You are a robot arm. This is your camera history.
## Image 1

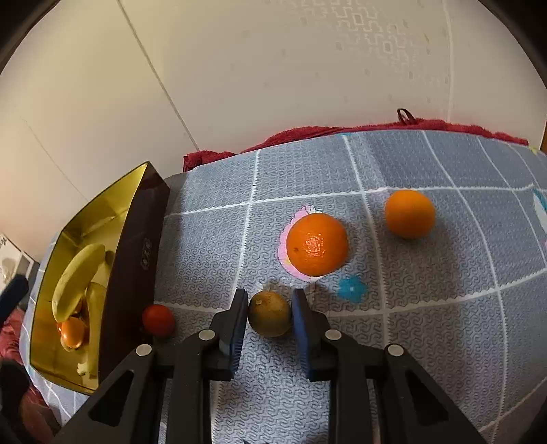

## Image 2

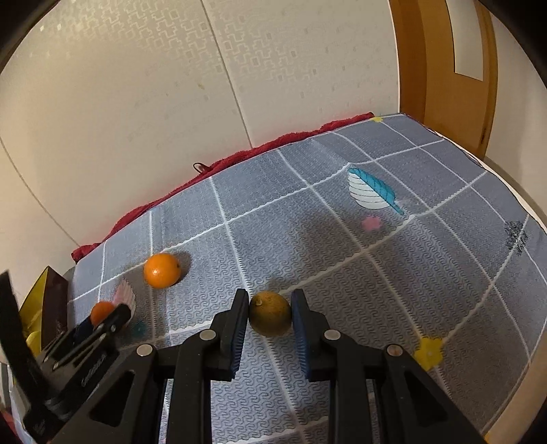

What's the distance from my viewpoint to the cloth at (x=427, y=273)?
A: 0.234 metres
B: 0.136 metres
B
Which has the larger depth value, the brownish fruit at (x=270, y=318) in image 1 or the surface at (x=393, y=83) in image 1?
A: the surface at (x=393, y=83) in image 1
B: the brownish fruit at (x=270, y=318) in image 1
A
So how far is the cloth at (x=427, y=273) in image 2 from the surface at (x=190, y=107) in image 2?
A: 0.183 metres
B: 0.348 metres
B
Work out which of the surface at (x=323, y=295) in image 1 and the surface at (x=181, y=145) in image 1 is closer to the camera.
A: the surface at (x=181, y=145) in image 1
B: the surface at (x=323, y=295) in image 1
B
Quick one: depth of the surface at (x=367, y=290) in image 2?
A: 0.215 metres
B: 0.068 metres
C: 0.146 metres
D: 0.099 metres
C
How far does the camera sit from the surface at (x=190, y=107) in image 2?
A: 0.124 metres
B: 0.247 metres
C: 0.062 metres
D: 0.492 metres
B
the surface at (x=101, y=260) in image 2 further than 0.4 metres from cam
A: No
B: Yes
A
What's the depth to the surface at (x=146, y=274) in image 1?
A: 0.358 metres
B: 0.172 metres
B
